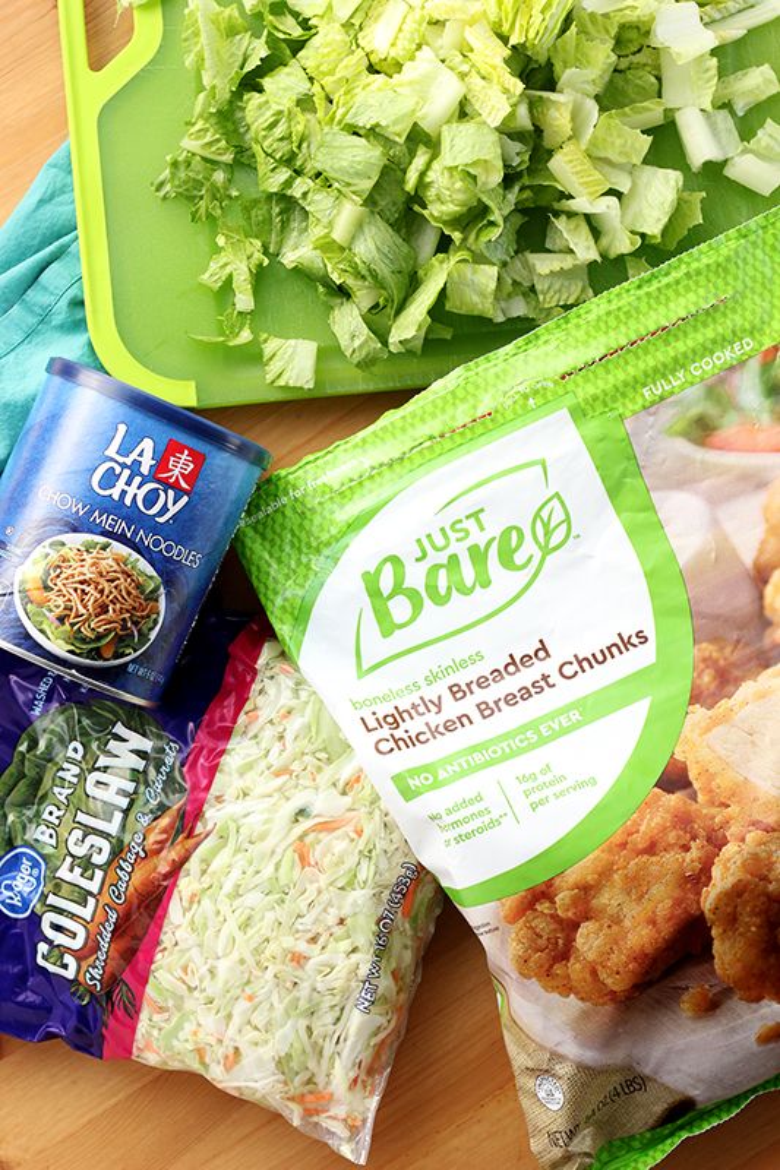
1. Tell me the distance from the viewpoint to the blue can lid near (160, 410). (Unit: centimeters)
73.1
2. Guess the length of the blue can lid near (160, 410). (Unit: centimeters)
10.0
